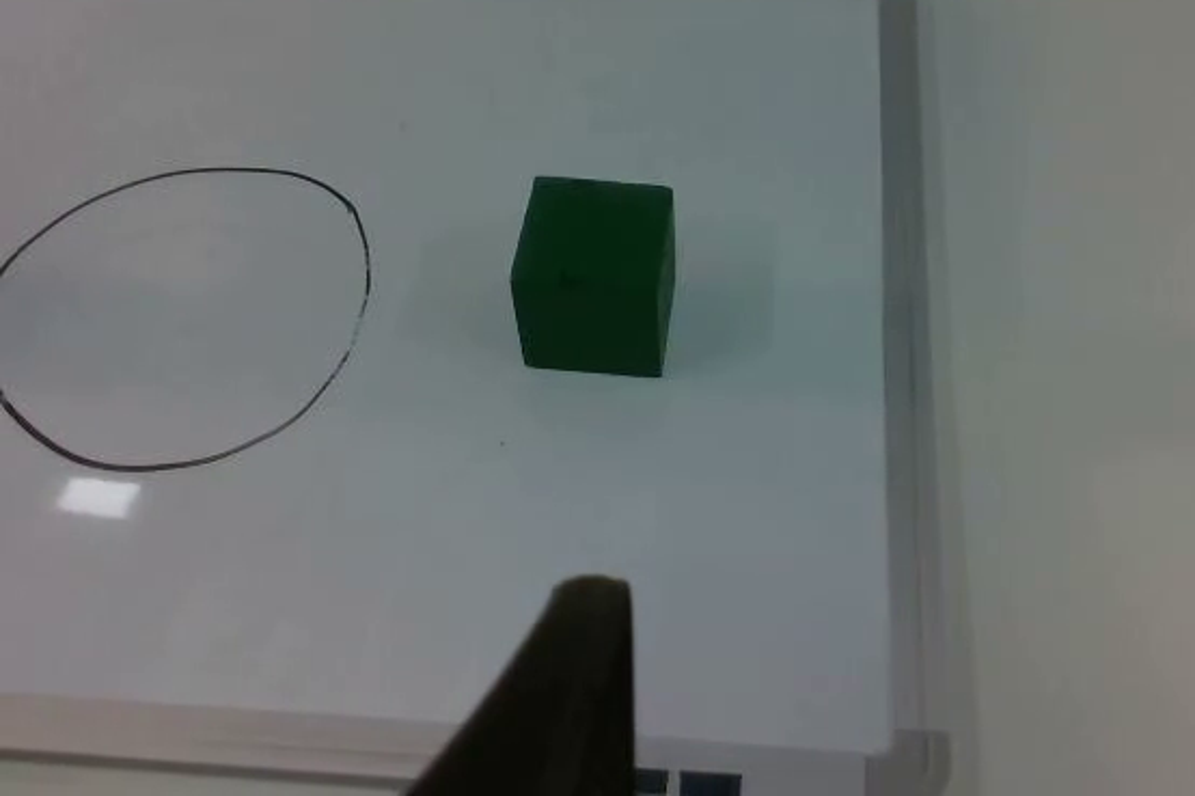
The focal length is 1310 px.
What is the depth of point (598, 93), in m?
0.567
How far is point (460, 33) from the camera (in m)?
0.597
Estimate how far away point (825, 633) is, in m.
0.404
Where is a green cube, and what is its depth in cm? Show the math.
Position in the image: (594, 277)
Opposite edges: (585, 373), (601, 179)
Apparent span = √((601 − 585)² + (373 − 179)²) = 195 px
True span ≈ 6.9 cm
Depth = focal length × true span / apparent span = 1310 × 6.9 / 195 = 46.4 cm
